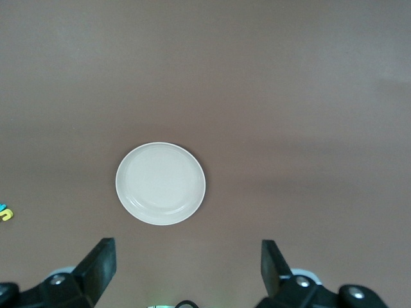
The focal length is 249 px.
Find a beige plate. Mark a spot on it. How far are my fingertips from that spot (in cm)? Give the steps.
Where the fingertips would meet: pixel (190, 245), depth ≈ 16.4 cm
Beige plate: pixel (160, 184), depth ≈ 57.1 cm
Ahead = object depth - fingertip depth = 57.1 - 16.4 = 40.7 cm
Right of the fingertips ≈ -9.7 cm
Down from the fingertips ≈ 0.6 cm
Total distance = √(ahead² + right² + down²) = √(40.7² + (-9.7)² + 0.6²) = 41.8 cm
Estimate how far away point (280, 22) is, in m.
0.483
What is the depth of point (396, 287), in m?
0.661
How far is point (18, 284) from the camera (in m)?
0.652
